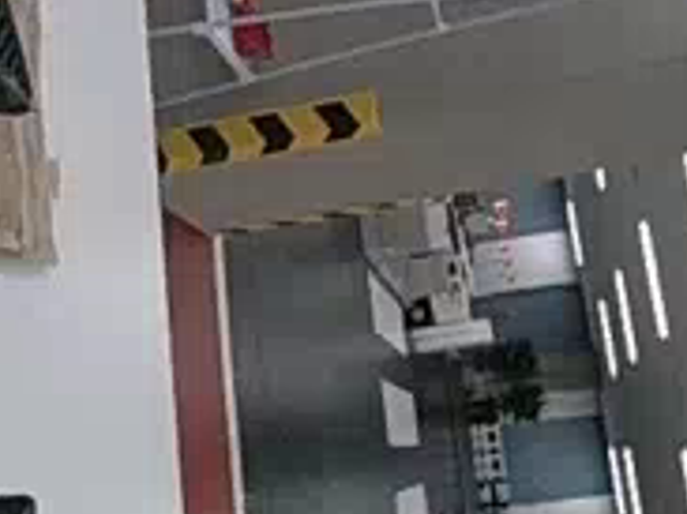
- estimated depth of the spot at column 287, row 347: 163.6 in
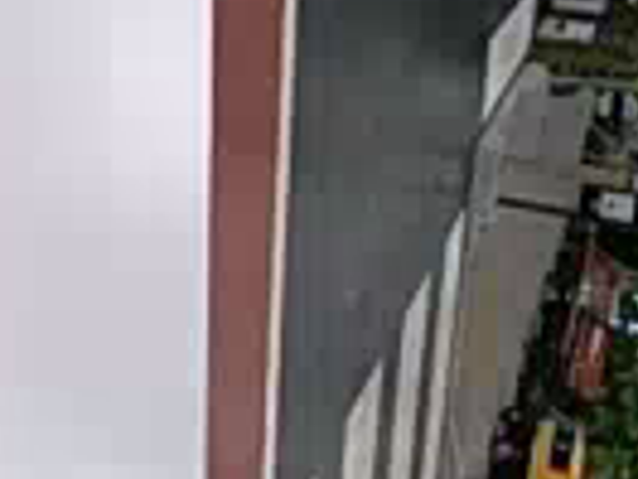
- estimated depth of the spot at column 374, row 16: 155.7 in
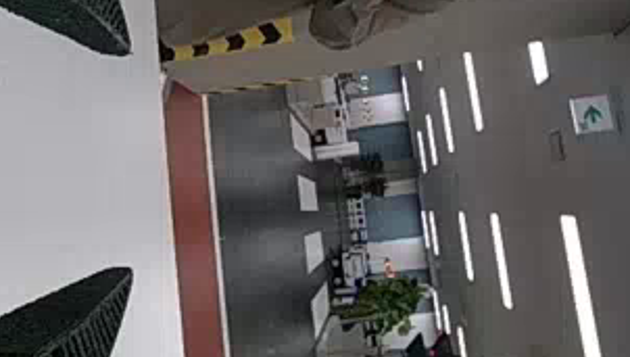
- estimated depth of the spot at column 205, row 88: 115.1 in
